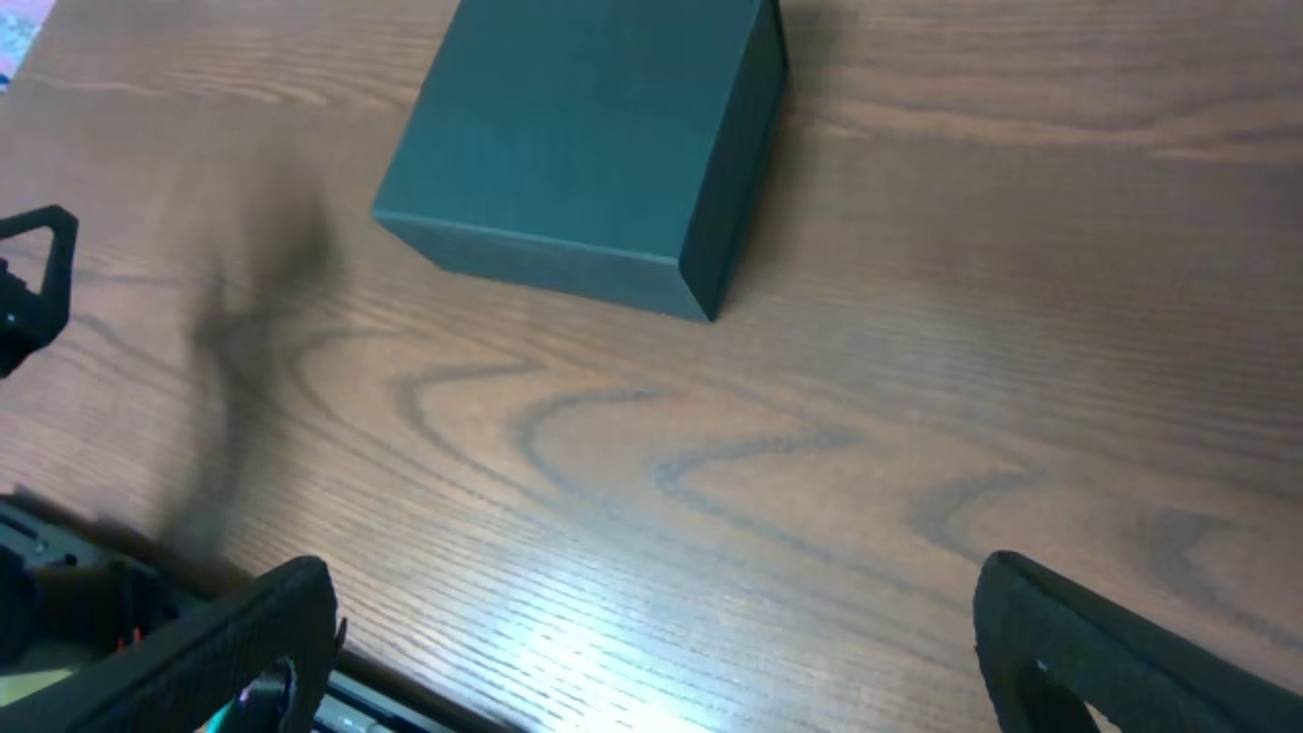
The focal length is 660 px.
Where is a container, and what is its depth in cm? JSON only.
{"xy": [581, 141], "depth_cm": 35.3}
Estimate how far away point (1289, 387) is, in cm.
29.3
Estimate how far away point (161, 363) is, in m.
0.533
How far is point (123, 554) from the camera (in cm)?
45.3
